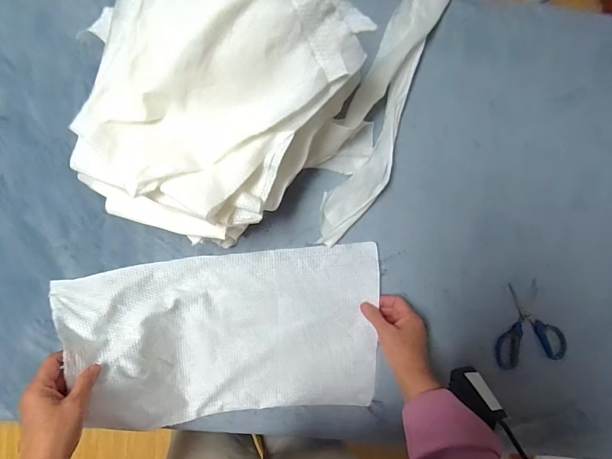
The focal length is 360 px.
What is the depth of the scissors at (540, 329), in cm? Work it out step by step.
Edges: (509, 283), (509, 370)
Actual size across the line of sight ~ 14.2 cm
Size in the image = 370 - 283 = 87 px
Distance from the camera = focal length * actual size / size in the image = 360 * 14.2 / 87 = 58.8 cm
